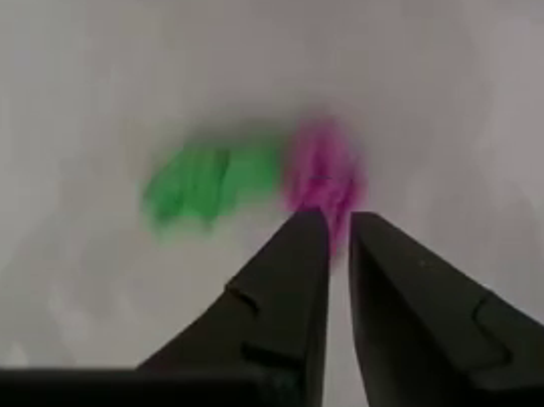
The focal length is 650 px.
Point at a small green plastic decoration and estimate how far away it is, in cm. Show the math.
Pixel: (220, 174)
Edges: (146, 188), (281, 178)
Span in pixels = √((281 - 146)² + (188 - 178)²) = 135 px
True span ≈ 3.3 cm
Depth = focal length · true span / span in pixels = 650 · 3.3 / 135 = 15.9 cm
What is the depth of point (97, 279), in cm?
17.2
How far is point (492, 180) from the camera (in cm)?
14.8
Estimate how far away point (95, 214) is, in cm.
16.3
